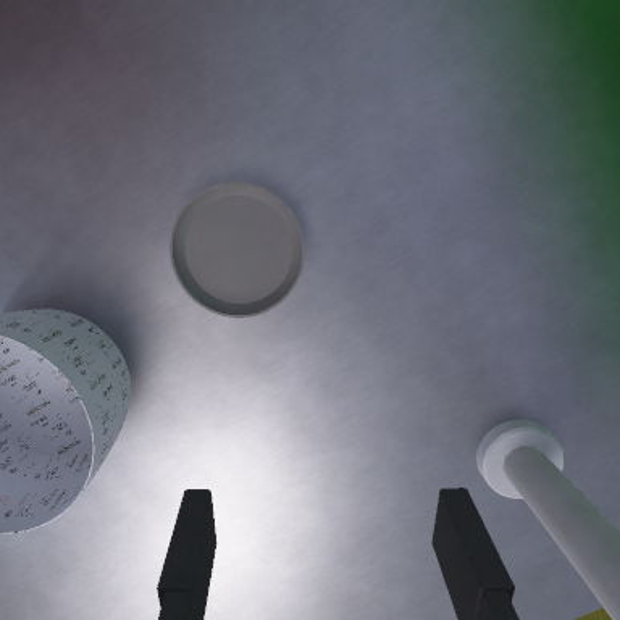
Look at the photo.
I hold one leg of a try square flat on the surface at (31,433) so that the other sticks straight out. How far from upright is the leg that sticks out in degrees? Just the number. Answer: 0
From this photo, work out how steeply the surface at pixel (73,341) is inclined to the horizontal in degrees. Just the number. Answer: 87
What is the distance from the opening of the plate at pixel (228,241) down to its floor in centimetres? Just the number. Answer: 1.3
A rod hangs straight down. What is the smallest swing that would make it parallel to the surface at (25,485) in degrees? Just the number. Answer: 5
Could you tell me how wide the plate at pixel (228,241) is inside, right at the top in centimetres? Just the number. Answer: 13.1
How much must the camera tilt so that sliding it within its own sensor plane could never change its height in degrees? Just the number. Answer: 13
